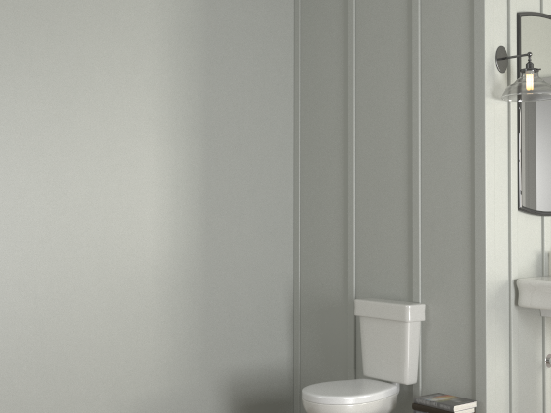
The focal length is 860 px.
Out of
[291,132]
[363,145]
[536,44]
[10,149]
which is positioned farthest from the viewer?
[291,132]

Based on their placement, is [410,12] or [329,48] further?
[329,48]

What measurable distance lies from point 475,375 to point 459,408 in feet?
0.59

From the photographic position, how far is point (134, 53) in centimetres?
376

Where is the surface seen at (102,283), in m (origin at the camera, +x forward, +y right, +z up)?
(3.65, -0.74, -0.33)

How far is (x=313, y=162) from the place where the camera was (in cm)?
425

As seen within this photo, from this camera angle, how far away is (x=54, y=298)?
138 inches

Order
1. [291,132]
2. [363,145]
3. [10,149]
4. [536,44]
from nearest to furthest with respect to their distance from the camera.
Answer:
[10,149] → [536,44] → [363,145] → [291,132]

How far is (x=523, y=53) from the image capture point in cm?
360

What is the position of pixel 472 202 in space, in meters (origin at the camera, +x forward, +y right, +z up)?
(3.50, 0.81, 0.02)

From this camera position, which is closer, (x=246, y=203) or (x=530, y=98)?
(x=530, y=98)

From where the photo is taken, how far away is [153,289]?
381 centimetres

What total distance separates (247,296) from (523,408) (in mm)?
1363

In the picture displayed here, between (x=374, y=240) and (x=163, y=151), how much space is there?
1.04 metres

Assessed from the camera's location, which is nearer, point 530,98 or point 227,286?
point 530,98

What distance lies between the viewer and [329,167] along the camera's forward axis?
4.16m

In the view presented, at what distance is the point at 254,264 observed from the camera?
4.18 m

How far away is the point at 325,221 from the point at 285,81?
74cm

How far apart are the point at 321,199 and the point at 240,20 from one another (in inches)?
37.7

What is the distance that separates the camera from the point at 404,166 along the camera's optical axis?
3789mm

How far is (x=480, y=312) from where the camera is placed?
3.45m

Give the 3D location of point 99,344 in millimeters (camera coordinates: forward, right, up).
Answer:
(3644, -747, -586)

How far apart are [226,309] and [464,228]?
1.21 m
